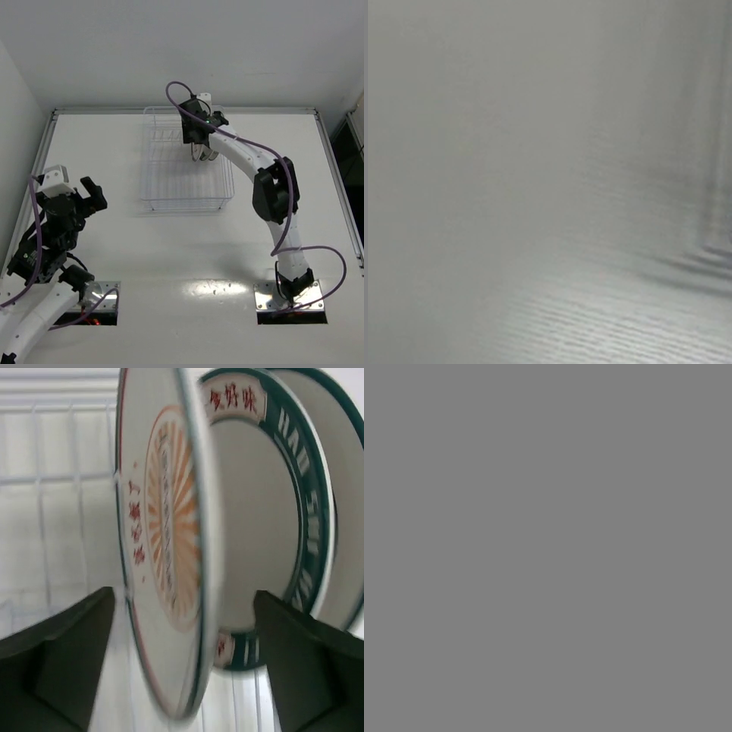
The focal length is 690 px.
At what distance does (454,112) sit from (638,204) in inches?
4.73

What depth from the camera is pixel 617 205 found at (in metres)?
0.404

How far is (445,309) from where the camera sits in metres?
0.371

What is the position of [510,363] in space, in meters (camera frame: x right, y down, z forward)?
(-0.020, 0.093, 0.371)

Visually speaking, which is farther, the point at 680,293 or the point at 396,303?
the point at 680,293

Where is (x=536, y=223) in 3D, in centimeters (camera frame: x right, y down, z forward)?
(-0.7, 2.2, 39.3)

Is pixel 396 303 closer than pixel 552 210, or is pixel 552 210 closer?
pixel 396 303

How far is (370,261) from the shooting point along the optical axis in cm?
37.0

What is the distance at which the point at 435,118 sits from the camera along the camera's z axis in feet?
1.300

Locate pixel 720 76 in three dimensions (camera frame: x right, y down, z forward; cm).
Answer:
(11.1, -6.9, 44.1)

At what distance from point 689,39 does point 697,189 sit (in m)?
0.102

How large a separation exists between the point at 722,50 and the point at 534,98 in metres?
0.134

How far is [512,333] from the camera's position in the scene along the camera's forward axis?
1.229ft

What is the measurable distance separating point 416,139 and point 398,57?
0.171 feet

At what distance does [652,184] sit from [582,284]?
0.241ft

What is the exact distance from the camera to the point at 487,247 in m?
0.384

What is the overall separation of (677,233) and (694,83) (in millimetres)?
100

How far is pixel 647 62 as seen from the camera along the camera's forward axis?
432mm

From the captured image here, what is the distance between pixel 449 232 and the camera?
1.253 feet

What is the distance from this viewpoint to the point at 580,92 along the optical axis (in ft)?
1.367
